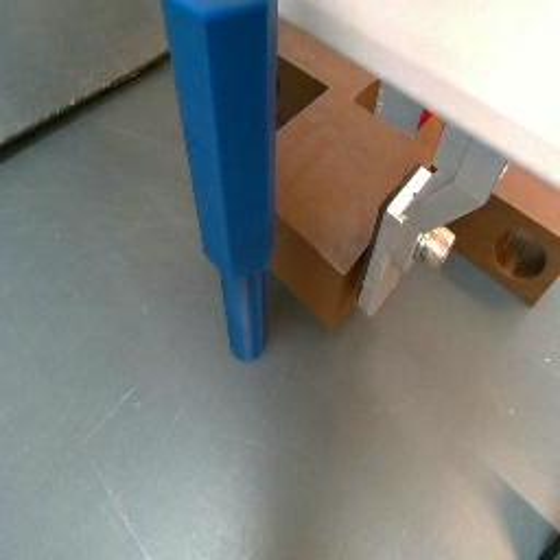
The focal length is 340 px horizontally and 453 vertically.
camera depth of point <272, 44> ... 0.066 meters
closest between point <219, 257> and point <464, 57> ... point <464, 57>
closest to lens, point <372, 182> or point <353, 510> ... point <353, 510>
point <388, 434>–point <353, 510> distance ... 0.025 meters
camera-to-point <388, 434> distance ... 0.125 meters
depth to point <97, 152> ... 0.197 meters
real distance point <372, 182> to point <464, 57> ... 0.080 meters
